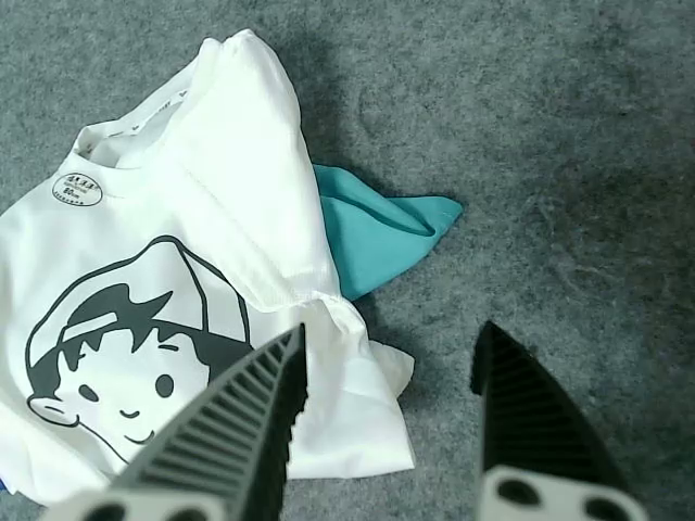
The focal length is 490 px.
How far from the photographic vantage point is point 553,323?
256 millimetres

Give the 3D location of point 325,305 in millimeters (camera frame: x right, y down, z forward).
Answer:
(-11, 24, 261)

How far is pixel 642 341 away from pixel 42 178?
15.78 inches

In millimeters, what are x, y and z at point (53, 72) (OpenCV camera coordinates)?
(-219, -142, 368)

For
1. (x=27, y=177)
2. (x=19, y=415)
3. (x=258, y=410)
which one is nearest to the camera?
(x=258, y=410)

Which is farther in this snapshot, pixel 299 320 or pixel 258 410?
pixel 299 320

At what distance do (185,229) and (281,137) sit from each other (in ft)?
0.25

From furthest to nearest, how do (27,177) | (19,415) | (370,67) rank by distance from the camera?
(27,177), (370,67), (19,415)

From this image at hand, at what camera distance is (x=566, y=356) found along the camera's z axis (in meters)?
0.25

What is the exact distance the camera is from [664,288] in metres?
0.24

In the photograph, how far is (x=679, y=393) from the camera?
9.34 inches

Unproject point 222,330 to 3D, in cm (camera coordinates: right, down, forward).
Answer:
(-6.2, 3.5, 24.7)

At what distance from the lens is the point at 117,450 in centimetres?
25.1

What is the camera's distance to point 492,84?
0.28m

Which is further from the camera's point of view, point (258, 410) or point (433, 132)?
point (433, 132)

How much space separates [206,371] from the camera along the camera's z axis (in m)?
0.24

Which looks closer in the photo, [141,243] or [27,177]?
[141,243]

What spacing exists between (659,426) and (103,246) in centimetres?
30.2

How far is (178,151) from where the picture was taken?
0.27m

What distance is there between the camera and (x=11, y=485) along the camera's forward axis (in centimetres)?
26.2

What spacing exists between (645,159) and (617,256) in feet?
0.17

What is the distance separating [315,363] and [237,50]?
0.545 feet

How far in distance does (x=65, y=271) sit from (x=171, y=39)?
180 mm
